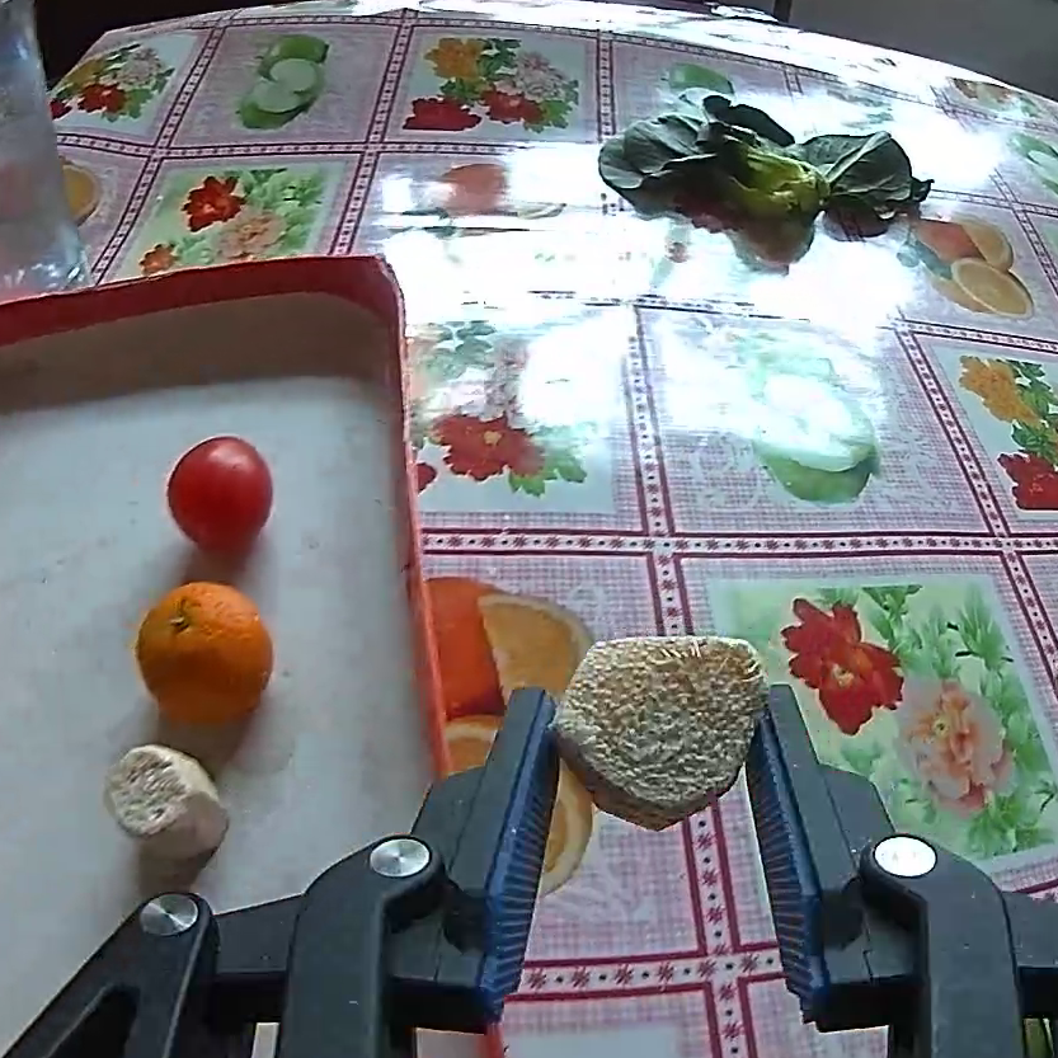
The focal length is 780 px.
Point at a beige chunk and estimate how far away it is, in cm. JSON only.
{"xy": [656, 714], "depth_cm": 10.4}
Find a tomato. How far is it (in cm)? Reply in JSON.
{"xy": [217, 490], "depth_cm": 18.8}
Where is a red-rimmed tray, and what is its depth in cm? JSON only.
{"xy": [41, 422], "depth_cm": 22.1}
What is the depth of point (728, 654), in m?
0.110
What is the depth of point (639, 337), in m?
0.297
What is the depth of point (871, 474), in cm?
26.7
